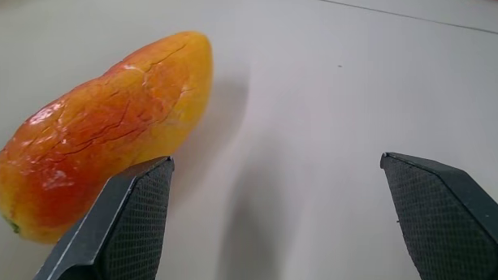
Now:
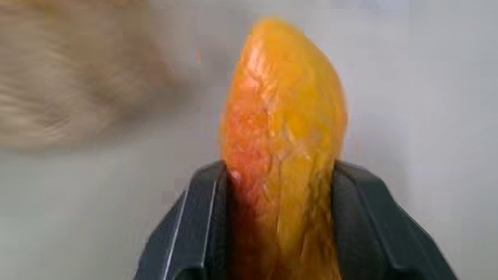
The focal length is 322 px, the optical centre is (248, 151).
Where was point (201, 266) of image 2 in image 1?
on the gripper
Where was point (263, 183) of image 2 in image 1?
moved
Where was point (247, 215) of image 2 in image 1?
moved
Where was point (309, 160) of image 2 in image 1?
moved
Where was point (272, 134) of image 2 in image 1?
moved
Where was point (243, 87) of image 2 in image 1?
moved
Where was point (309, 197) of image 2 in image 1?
moved
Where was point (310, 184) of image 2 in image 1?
moved
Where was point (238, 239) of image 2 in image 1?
moved
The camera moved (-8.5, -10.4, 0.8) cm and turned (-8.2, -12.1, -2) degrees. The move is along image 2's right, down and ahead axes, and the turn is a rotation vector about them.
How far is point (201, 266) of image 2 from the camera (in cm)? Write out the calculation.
In image 1: it moves with the camera, so can't triangulate
Depth ≈ 5.8 cm
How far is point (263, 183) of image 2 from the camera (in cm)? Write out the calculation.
In image 1: it moved, so can't triangulate
Depth ≈ 7.7 cm
